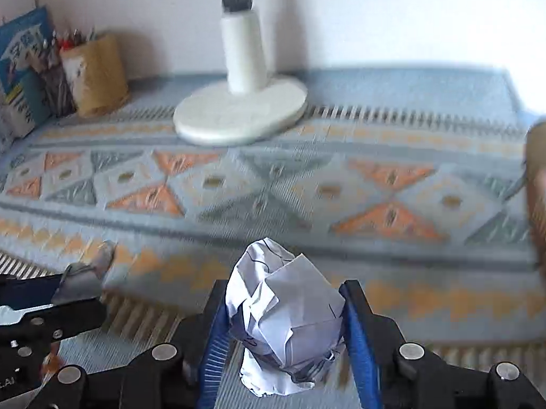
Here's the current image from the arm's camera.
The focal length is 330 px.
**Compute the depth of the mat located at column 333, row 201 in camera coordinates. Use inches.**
9.3 in

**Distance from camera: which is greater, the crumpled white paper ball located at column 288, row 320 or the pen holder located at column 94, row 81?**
the pen holder

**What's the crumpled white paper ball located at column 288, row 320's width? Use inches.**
1.5 in

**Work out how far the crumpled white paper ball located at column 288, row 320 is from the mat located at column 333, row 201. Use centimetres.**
14.9 cm

